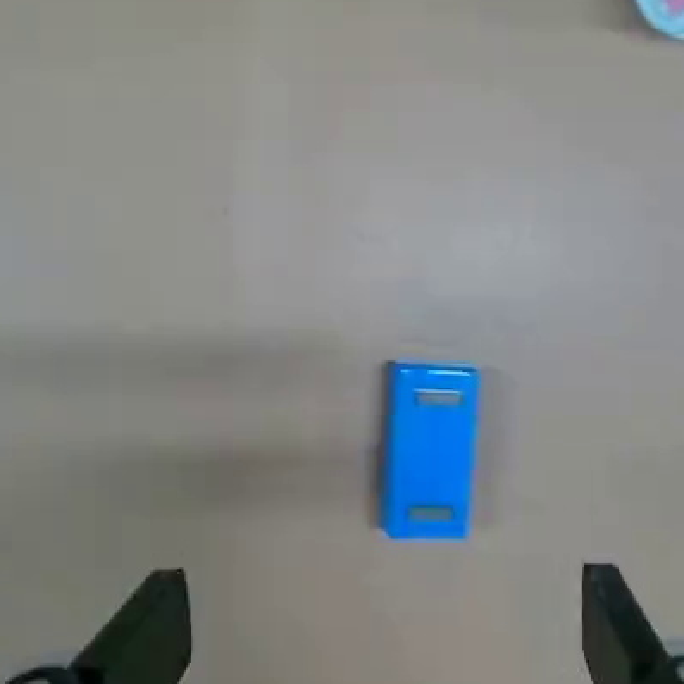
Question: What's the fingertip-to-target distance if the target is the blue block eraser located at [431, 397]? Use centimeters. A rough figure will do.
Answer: 25

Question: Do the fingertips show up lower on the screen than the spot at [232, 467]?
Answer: yes

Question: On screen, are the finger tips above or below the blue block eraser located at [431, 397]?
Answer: below

